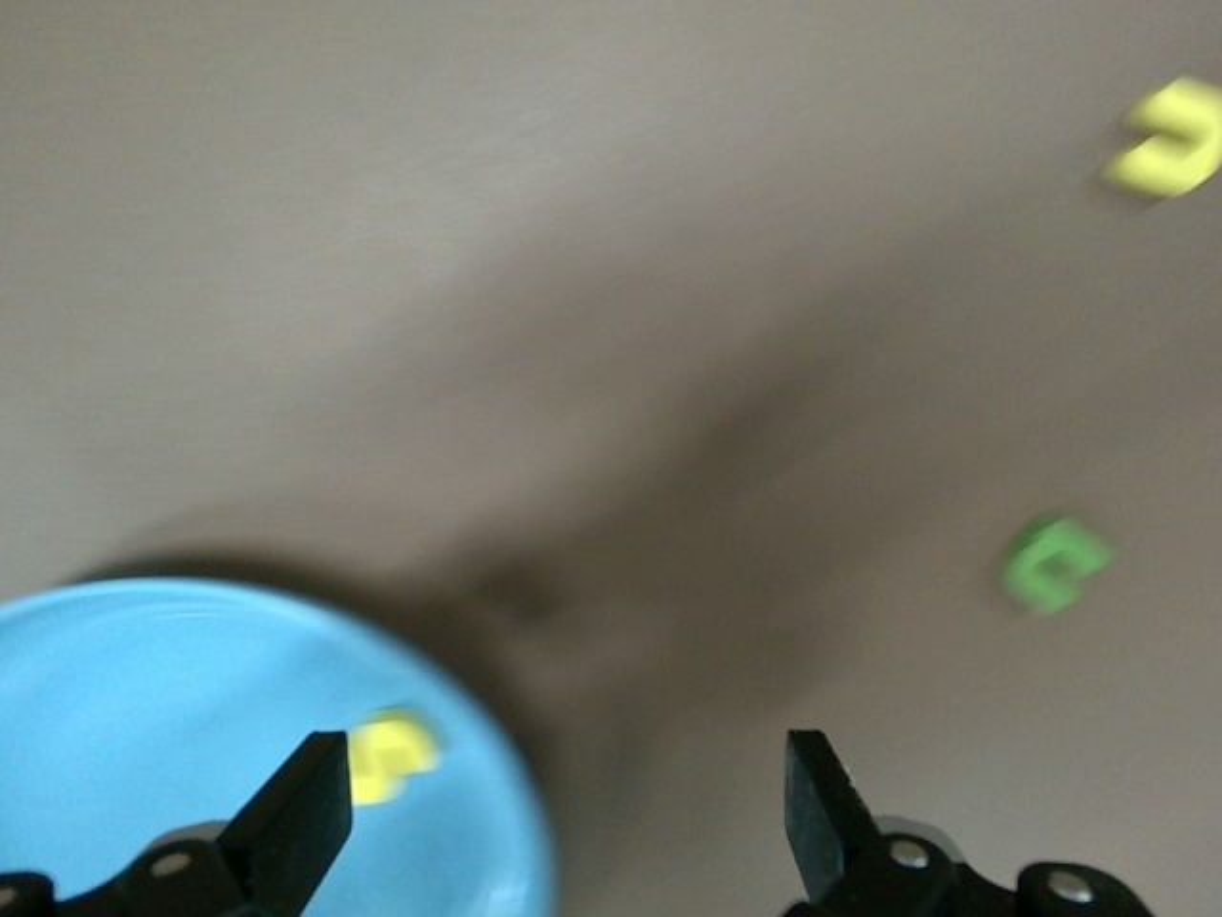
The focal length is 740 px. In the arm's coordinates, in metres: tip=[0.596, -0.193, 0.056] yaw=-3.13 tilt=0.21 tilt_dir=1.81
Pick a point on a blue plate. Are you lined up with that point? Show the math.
Blue plate: pixel (159, 696)
Going straight down, the gripper lands at: (572, 615)
Offset right in the picture ≈ -0.121 m
Offset up in the picture ≈ -0.017 m
Picture right, in the arm's axes = (cos(yaw), sin(yaw)) = (cos(-3.13), sin(-3.13)) = (-1.000, -0.012)
Picture up, in the arm's axes = (-sin(yaw), cos(yaw)) = (0.012, -1.000)
Move = offset right × picture right + offset up × picture up = -0.121 × (-1.000, -0.012) + (-0.017) × (0.012, -1.000) = (0.121, 0.018) m
Target = tip + move = (0.596, -0.193) + (0.121, 0.018) = (0.717, -0.175) m
Length of the move = √(0.121² + 0.018²) = 0.122 m
Lined up (within 0.02 m)? 0.122 ≥ 0.02, so no
